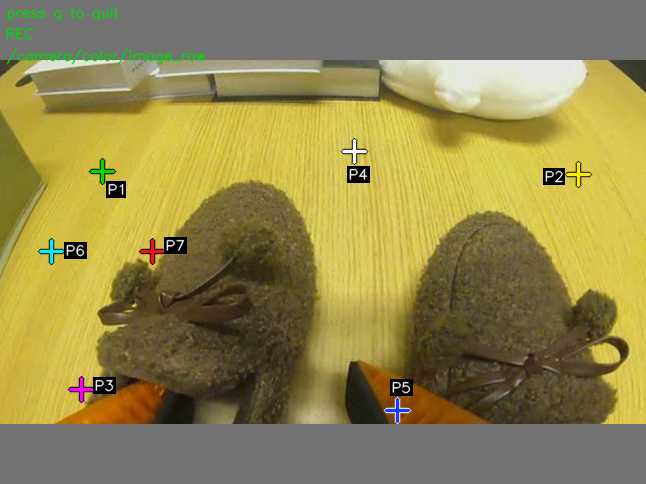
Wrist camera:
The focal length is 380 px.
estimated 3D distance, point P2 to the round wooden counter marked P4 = 19.1 centimeters.
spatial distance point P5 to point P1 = 29.5 centimeters.
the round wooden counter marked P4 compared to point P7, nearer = Point P7.
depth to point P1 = 27.5 centimeters.
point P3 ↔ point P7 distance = 11.0 centimeters.
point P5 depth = 11.1 centimeters.
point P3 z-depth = 16.7 centimeters.
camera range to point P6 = 22.5 centimeters.
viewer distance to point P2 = 26.1 centimeters.
